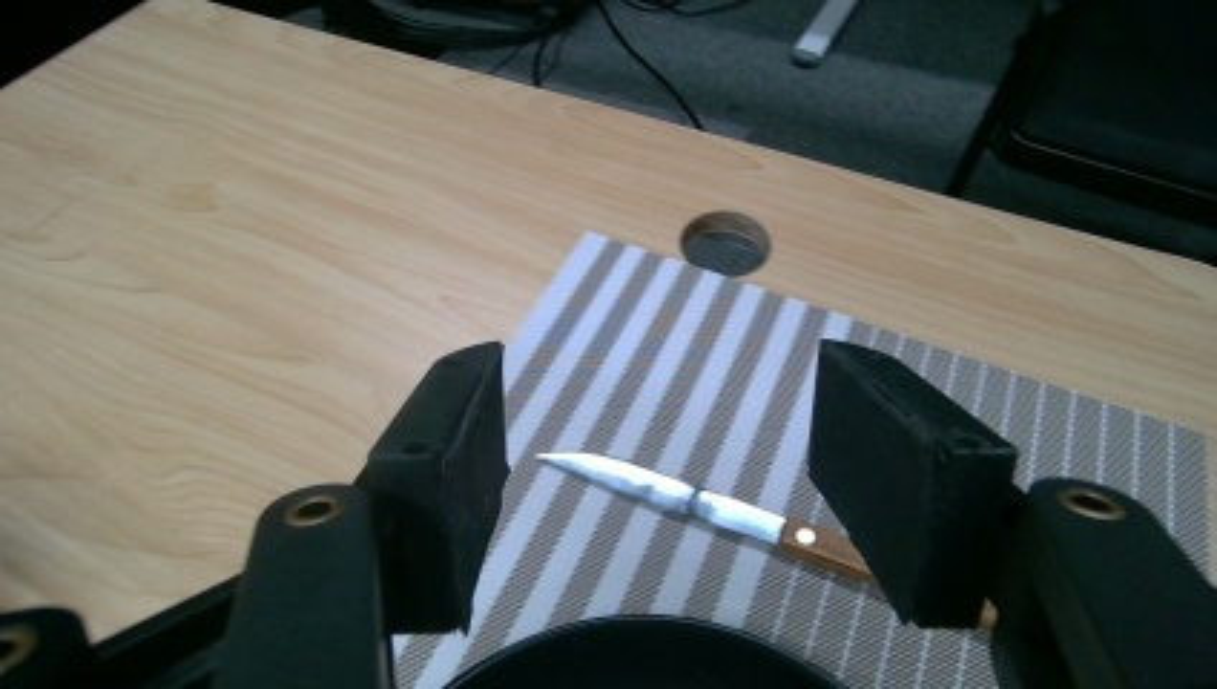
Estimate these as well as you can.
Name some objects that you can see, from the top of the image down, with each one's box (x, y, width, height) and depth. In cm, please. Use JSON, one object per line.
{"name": "black chair", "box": [947, 0, 270, 264], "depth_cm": 72.2}
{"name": "striped placemat", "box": [396, 233, 812, 456], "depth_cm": 29.7}
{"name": "knife with wooden handle", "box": [537, 454, 338, 129], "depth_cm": 24.1}

